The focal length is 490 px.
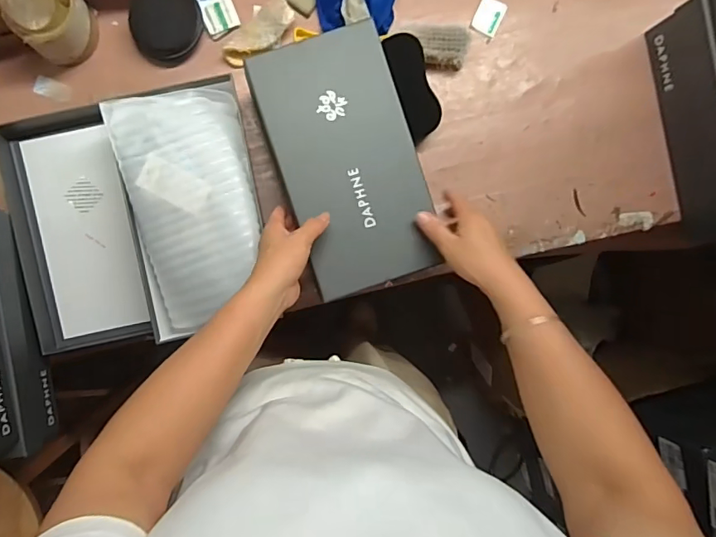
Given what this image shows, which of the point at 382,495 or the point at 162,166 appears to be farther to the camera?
the point at 162,166

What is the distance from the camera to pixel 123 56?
62.6 cm

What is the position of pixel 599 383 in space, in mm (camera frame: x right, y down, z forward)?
(203, 100, 456)

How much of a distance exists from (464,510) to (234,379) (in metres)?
0.23

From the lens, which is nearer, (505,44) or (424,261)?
(424,261)

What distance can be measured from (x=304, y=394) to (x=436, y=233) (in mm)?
231

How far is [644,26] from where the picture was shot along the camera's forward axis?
2.421ft

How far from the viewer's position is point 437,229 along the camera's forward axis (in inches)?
22.14

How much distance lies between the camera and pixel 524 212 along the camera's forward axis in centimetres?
71.2

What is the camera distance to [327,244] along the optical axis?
581 millimetres

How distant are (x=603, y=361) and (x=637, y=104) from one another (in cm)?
83.8

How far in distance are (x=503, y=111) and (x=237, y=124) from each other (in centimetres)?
36.5

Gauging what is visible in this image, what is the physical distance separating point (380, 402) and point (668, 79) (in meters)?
0.60

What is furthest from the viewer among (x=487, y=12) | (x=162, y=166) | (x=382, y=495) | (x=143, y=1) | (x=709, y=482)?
(x=709, y=482)

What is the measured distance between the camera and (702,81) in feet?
2.22

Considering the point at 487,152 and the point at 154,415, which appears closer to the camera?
the point at 154,415

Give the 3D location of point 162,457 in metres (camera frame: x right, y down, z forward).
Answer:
(-0.158, 0.152, 0.369)

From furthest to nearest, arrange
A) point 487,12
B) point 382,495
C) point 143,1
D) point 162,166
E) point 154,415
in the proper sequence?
point 487,12
point 143,1
point 162,166
point 154,415
point 382,495

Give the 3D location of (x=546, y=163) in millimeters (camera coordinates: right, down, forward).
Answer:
(250, -142, 723)

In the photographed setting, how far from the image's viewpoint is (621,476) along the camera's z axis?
1.337 feet

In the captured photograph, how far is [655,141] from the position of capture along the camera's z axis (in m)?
0.75

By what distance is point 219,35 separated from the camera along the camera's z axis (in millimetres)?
644

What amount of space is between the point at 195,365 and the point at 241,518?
0.17m
